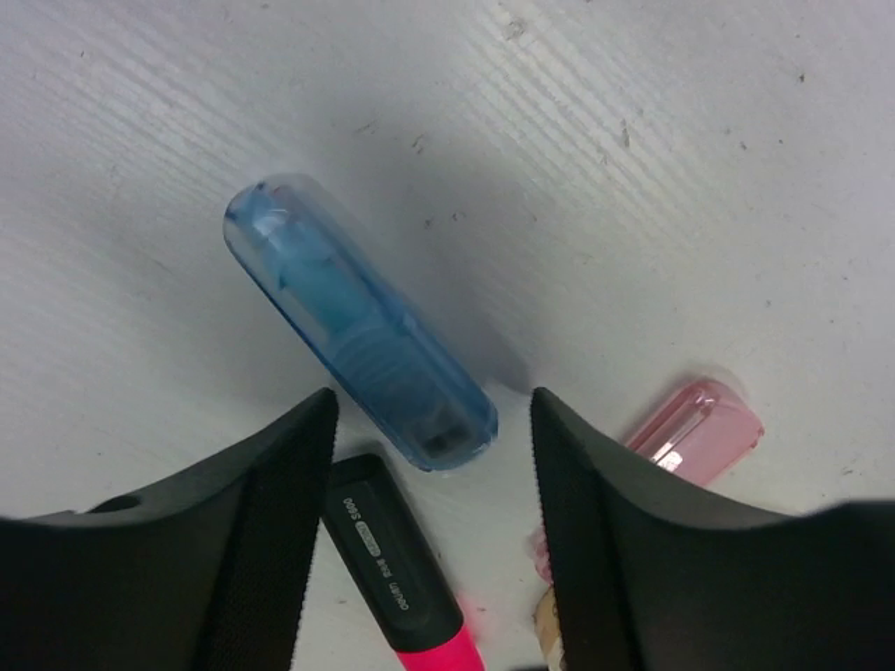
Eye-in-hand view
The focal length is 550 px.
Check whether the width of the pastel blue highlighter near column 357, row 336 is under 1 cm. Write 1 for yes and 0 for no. 0
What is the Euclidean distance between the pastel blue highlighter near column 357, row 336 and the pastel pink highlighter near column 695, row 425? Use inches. 3.8 in
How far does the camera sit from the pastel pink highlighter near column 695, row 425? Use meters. 0.150 m
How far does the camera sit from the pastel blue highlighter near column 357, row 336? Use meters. 0.128 m
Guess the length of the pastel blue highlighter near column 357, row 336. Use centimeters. 8.7 cm
